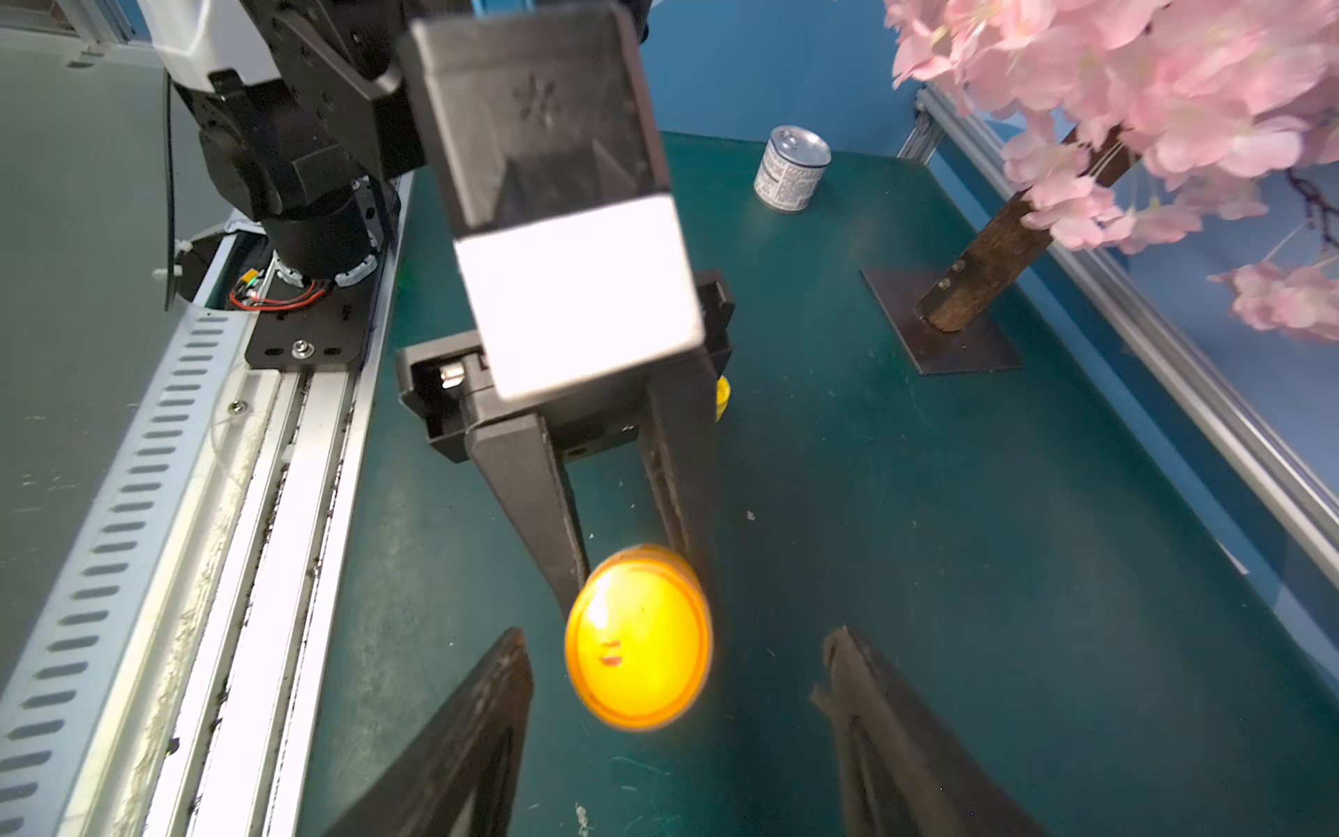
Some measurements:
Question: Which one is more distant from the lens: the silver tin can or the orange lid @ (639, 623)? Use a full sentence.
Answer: Measured from the camera, the farther of the silver tin can and the orange lid @ (639, 623) is the silver tin can.

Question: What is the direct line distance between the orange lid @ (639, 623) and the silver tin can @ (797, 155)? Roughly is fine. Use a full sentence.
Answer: A straight line from the orange lid @ (639, 623) to the silver tin can @ (797, 155) would be 57 centimetres long.

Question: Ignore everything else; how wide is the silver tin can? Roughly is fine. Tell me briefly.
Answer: Measured across, the silver tin can comes to 7 centimetres.

